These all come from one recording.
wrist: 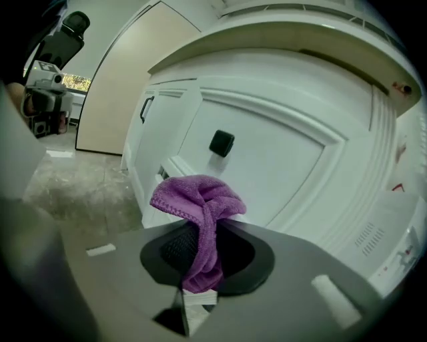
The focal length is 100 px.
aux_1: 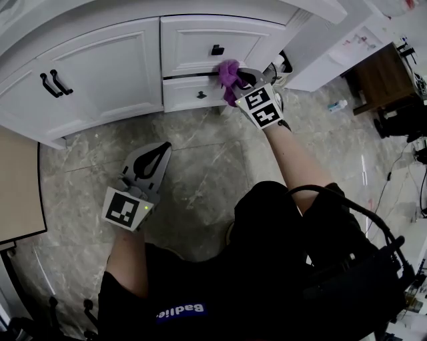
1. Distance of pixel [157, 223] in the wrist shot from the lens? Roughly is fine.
10 inches.
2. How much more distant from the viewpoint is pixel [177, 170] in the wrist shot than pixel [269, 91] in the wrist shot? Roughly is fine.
4 inches.
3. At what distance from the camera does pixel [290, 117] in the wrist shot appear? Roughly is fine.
4 inches.
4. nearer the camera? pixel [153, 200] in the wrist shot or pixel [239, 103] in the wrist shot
Pixel [153, 200] in the wrist shot.
